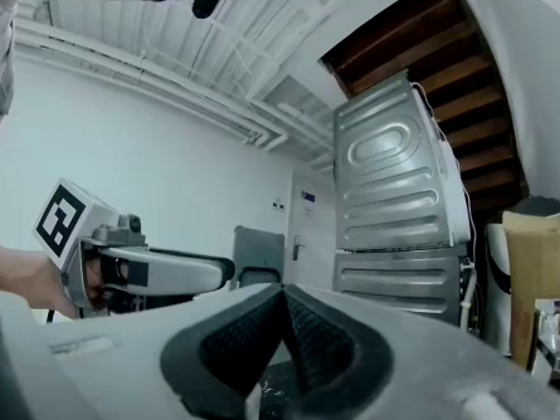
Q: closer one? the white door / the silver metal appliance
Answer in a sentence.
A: Comparing how far the white door and the silver metal appliance are from the camera, the nearer is the silver metal appliance.
